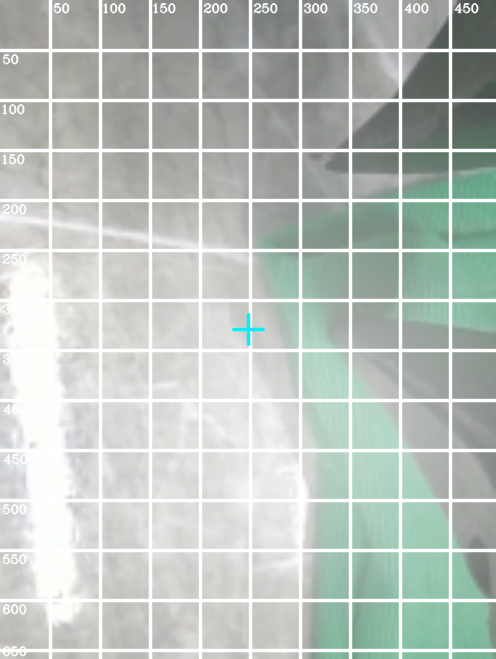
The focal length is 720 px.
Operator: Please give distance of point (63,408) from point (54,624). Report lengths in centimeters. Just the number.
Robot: 5.0
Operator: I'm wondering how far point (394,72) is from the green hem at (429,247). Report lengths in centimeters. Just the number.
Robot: 4.1
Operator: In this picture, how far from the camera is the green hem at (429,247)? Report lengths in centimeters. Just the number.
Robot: 16.8
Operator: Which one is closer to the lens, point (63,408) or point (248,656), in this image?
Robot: point (63,408)
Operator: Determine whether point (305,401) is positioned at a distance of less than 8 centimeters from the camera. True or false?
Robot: false
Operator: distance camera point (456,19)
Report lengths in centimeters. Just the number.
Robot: 7.9
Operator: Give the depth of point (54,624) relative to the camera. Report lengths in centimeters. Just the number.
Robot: 17.0
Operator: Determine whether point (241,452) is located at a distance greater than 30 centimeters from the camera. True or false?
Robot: false
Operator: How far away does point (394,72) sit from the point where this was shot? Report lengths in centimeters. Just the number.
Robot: 15.9
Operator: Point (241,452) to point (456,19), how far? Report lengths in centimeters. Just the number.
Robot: 11.7
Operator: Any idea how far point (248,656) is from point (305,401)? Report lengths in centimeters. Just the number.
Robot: 6.7
